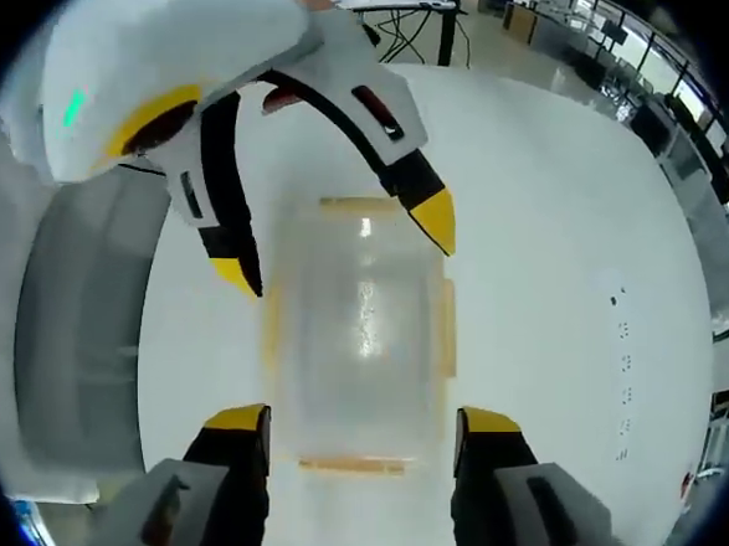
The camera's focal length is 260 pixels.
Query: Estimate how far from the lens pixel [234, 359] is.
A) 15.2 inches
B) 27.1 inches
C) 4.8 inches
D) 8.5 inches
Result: D
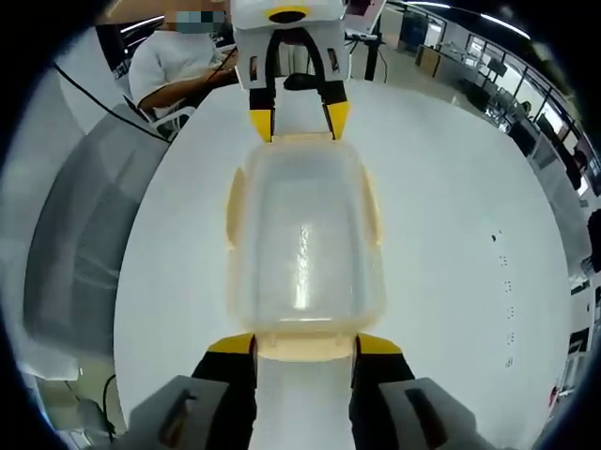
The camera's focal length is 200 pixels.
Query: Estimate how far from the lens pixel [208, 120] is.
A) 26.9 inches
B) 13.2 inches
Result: B
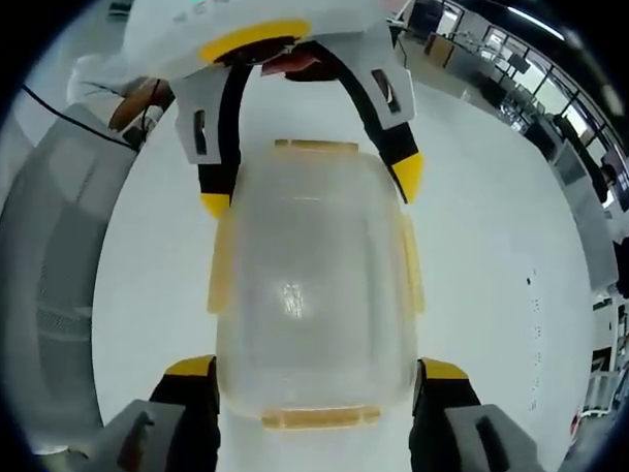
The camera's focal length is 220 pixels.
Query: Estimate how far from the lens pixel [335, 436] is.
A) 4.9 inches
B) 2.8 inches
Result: A
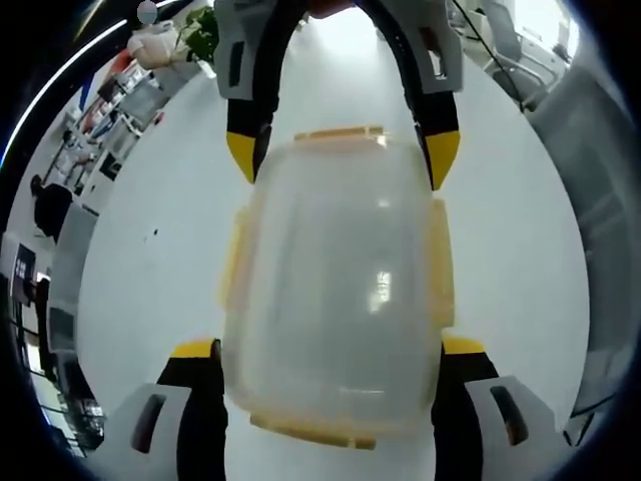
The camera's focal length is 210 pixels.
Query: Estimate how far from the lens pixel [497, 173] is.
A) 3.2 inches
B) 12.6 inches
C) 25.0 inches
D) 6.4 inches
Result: D
